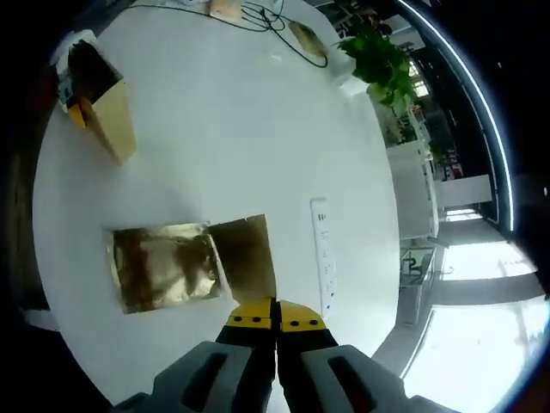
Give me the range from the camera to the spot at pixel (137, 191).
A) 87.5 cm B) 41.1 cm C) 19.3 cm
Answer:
C)
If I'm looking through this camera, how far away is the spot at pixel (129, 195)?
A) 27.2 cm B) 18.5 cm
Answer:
B)
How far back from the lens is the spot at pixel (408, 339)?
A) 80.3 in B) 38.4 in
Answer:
B)
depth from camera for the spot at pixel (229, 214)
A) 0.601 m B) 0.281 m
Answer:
B)
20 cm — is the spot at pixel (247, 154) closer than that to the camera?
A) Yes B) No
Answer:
B)
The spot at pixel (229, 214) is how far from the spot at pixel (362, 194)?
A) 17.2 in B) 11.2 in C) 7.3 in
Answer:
A)
